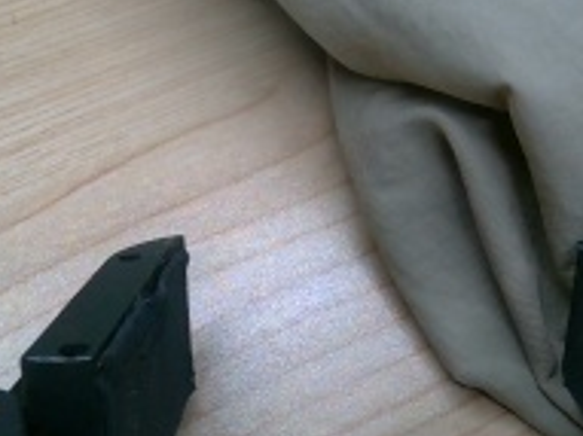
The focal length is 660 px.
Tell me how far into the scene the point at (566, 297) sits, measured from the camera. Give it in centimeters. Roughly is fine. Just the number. 9
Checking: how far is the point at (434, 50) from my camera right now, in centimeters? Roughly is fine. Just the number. 10
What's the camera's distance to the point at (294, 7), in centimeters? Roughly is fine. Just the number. 11
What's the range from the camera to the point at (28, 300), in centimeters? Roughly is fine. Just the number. 11
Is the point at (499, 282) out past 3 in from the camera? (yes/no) Yes.
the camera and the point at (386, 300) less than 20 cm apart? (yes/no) Yes.
